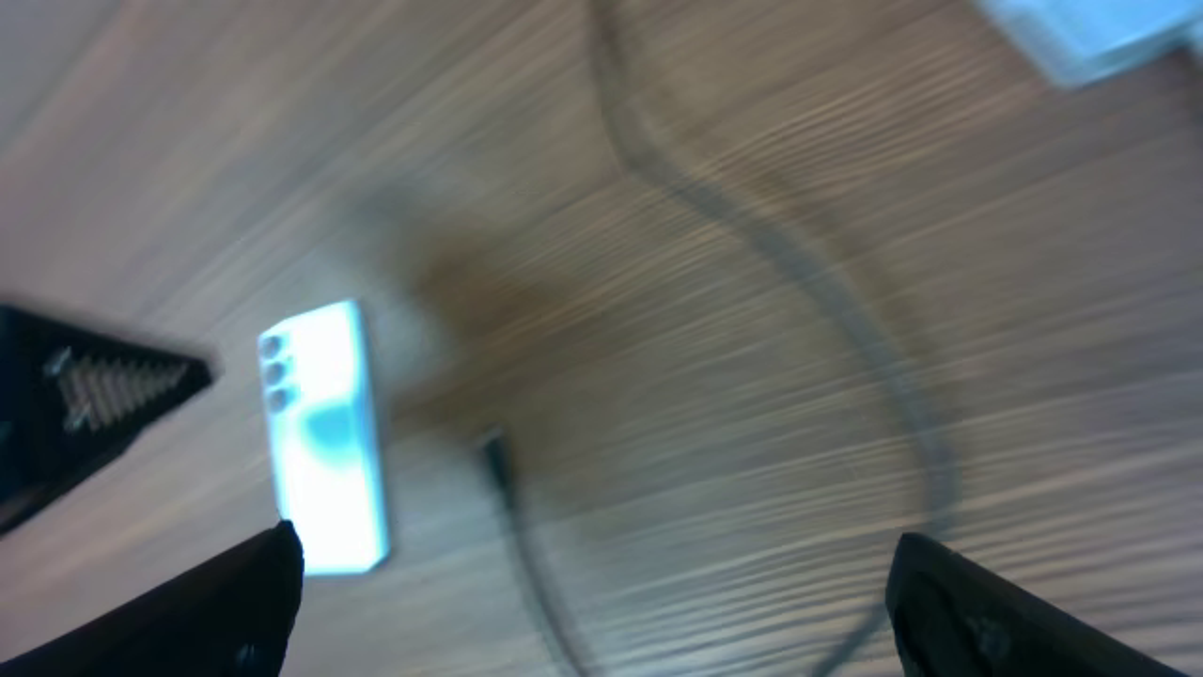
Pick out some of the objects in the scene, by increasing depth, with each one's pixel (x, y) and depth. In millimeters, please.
black cable: [609, 59], 278 mm
black cable: [557, 630], 282 mm
light blue plastic object: [314, 369], 356 mm

